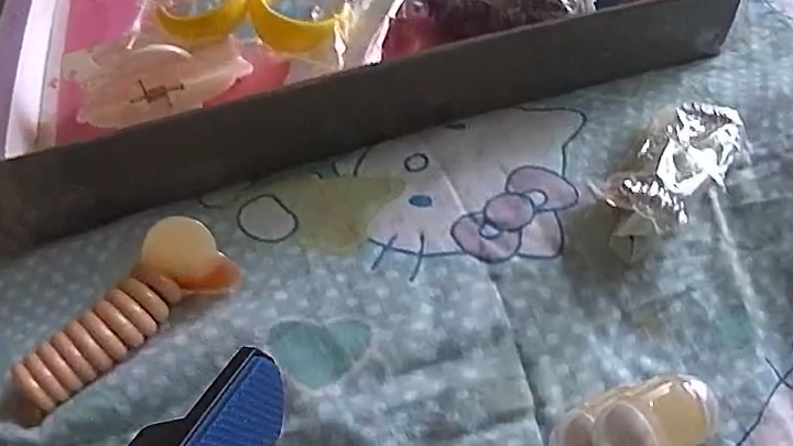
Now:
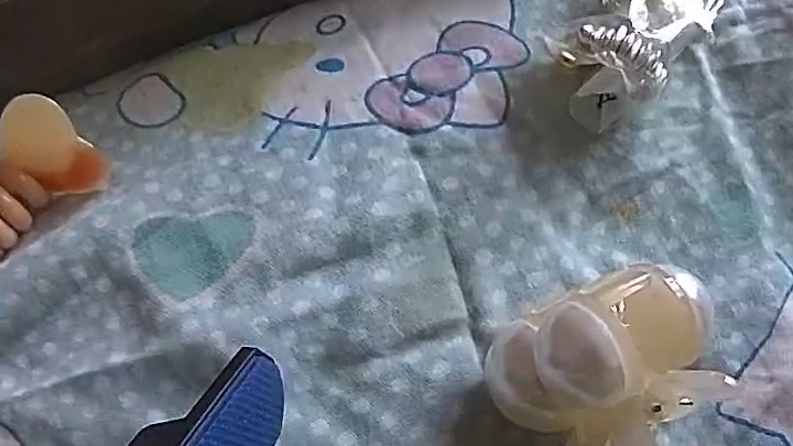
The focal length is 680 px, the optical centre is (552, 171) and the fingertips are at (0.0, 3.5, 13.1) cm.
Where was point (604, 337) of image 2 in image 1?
[642, 423]
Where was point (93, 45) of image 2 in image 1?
[210, 166]
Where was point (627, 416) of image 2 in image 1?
out of view
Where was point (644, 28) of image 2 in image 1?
[671, 183]
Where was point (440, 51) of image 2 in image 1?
[508, 192]
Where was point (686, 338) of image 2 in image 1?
[698, 425]
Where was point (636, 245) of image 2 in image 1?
[658, 352]
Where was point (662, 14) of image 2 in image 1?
[685, 170]
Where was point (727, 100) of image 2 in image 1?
[732, 234]
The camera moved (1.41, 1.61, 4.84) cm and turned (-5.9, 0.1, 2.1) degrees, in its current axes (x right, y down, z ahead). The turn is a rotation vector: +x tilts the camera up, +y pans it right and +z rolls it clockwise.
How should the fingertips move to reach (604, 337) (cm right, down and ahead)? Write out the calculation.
Same point in image 1: (642, 423)
Lens distortion: too large to triangulate
Estimated depth ≈ 10.6 cm
Right of the camera = (x − centre x) × depth ÷ focal length = (604 − 552) × 10.6 ÷ 680 = 0.8 cm
Down from the camera = (y − centre y) × depth ÷ focal length = (337 − 171) × 10.6 ÷ 680 = 2.6 cm
From the fingertips = (right, down, depth) − fingertips = (0.8, 2.6, 10.6) − (0.0, 3.5, 13.1) = (0.8, -0.9, -2.5) cm
Would closing now pinch that exact spot? maybe
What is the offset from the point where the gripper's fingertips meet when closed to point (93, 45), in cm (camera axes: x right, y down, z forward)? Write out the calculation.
Same point in image 1: (210, 166)
Lens distortion: too large to triangulate
Estimated depth ≈ 15.2 cm
Right of the camera ≈ -12.5 cm
Down from the camera ≈ -3.4 cm
From the fingertips = (right, down, depth) − fingertips = (-12.5, -3.4, 15.2) − (0.0, 3.5, 13.1) = (-12.5, -6.9, 2.1) cm
Would closing now pinch that exact spot? no
